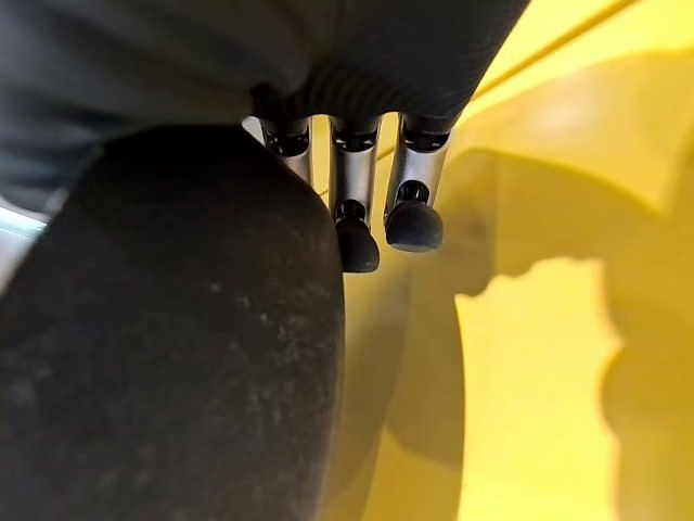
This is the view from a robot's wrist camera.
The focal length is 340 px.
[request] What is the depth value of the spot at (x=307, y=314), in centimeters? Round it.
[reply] About 7 cm from the camera.
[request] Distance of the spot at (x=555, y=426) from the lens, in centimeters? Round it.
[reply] It's roughly 11 cm from the lens.
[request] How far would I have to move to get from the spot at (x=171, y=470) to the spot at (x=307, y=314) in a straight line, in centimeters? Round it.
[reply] About 3 cm, straight-line.
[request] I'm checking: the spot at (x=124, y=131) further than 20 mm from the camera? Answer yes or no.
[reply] yes
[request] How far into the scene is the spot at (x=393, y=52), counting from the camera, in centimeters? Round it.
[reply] Somewhere near 6 cm.
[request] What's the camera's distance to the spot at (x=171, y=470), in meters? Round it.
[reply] About 0.04 m.
